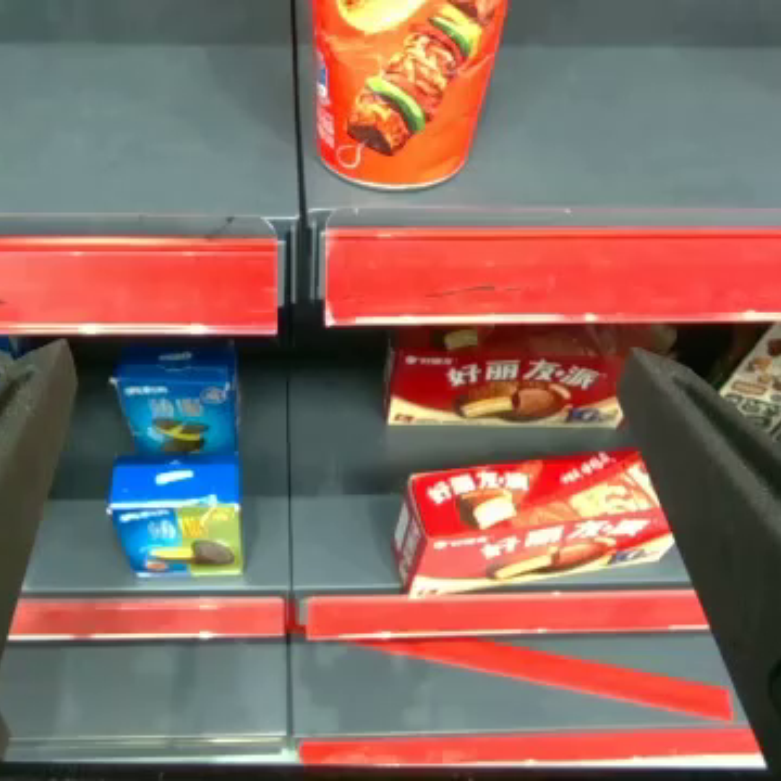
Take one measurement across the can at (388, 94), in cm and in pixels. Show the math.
Real size: about 6.2 cm
Endpoints: (317, 94), (482, 94)
Apparent size = 482 - 317 = 165 px
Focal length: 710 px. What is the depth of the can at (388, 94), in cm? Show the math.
Depth = focal length * real size / apparent size = 710 * 6.2 / 165 = 26.7 cm
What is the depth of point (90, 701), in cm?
84.1
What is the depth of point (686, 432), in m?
0.102
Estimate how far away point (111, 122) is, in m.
0.322
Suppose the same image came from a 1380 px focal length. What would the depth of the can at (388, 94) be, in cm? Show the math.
Depth = focal length * real size / apparent size = 1380 * 6.2 / 165 = 51.9 cm
